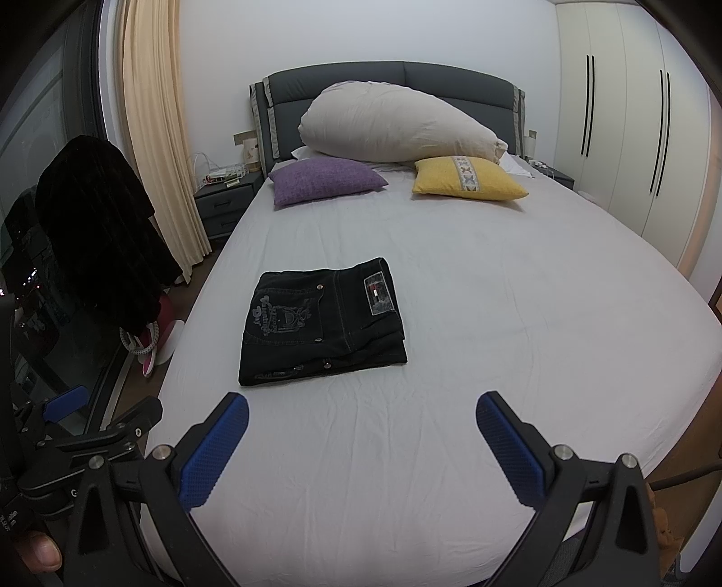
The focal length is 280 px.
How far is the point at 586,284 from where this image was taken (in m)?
0.51

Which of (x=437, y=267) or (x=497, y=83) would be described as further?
(x=497, y=83)

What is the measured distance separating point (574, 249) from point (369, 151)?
93.3cm

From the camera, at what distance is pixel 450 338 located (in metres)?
0.41

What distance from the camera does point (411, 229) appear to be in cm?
69.3

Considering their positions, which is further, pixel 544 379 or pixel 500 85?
pixel 500 85

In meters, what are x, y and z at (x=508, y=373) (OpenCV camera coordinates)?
(0.215, 0.102, 0.353)

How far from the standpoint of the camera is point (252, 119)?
53.91 inches

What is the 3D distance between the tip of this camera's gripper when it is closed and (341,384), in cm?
24.8

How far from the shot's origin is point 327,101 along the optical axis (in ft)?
3.45

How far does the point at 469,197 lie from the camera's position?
86.9 cm

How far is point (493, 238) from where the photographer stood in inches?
25.81

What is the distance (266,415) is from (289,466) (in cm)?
8.0

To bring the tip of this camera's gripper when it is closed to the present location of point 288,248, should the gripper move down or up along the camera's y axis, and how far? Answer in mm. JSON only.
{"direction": "up", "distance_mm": 171}

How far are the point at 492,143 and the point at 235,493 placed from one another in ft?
4.68

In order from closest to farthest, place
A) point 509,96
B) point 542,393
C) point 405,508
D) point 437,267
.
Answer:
1. point 405,508
2. point 542,393
3. point 437,267
4. point 509,96

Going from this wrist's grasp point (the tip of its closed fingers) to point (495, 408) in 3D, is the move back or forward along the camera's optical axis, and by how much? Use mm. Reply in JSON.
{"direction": "back", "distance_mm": 35}

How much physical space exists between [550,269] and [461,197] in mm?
447

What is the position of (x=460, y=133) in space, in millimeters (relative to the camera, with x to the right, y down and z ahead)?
(442, -746, 1002)

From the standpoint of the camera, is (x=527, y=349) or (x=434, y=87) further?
(x=434, y=87)

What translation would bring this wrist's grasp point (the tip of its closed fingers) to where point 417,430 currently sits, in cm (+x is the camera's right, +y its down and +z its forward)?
(6.9, 11.8, 18.0)

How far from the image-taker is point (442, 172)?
860mm

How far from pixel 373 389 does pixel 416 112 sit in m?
1.17

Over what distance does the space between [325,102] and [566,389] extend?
4.541ft

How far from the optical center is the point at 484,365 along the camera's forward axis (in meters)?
0.37

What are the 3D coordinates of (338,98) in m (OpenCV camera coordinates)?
(-0.099, -0.961, 1.040)

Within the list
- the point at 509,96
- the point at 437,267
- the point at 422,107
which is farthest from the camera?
the point at 509,96
